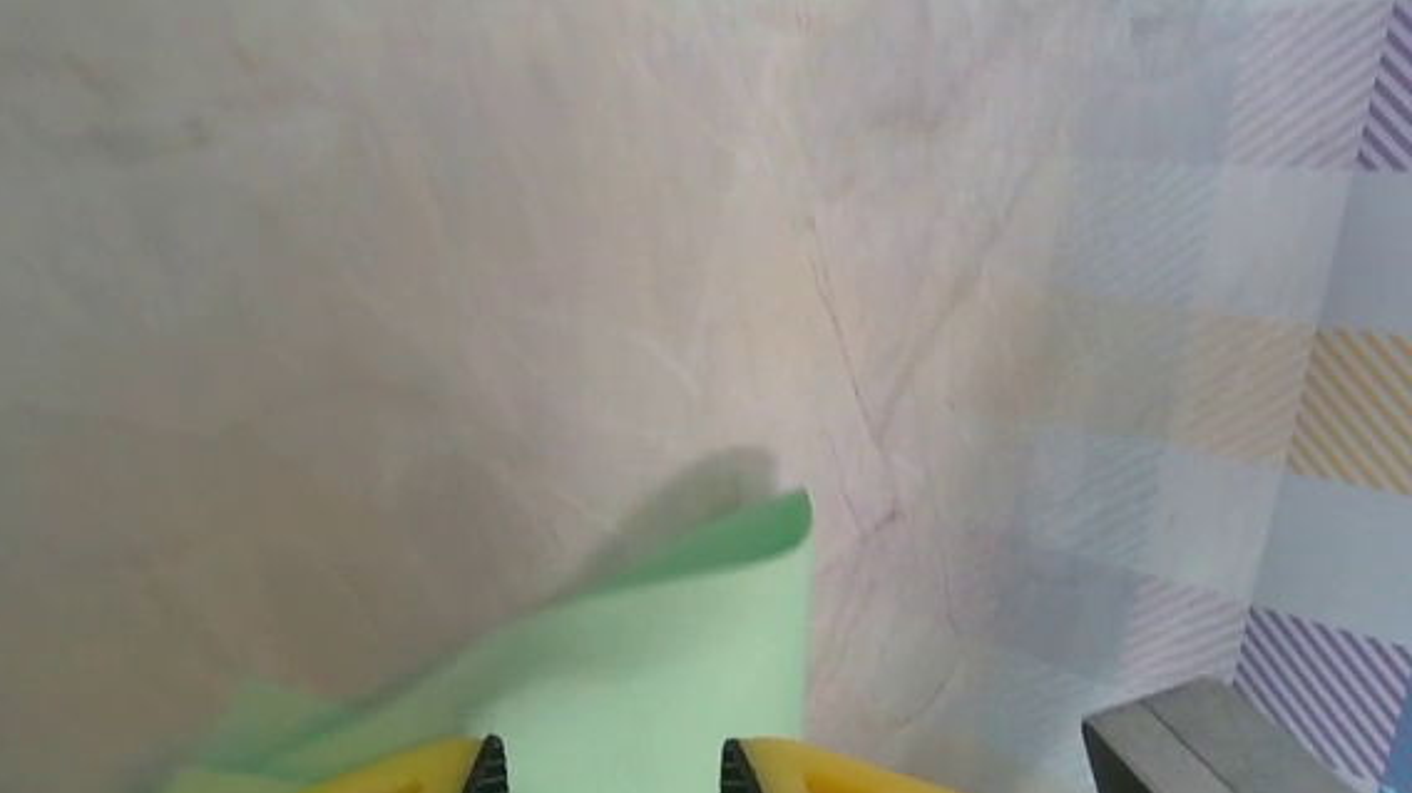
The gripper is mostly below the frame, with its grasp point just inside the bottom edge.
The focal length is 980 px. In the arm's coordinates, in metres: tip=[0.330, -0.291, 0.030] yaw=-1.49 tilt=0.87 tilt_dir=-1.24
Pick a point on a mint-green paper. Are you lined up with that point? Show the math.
Mint-green paper: at (612, 694)
Going straight down, the gripper lands at: (519, 738)
Gap right in the image ≈ 0.015 m
Gap up in the image ≈ -0.001 m
Image right, in the arm's axes = (cos(yaw), sin(yaw)) = (cos(-1.49), sin(-1.49)) = (0.081, -0.997)
Image up, in the arm's axes = (-sin(yaw), cos(yaw)) = (0.997, 0.081)
Move = gap right × image right + gap up × image up = 0.015 × (0.081, -0.997) + (-0.001) × (0.997, 0.081) = (0.000, -0.015) m
New position = tip + move = (0.330, -0.291) + (0.000, -0.015) = (0.330, -0.306) m
Length of the move = √(0.000² + (-0.015)²) = 0.015 m
Lined up (within 0.02 m)? 0.015 < 0.02, so yes
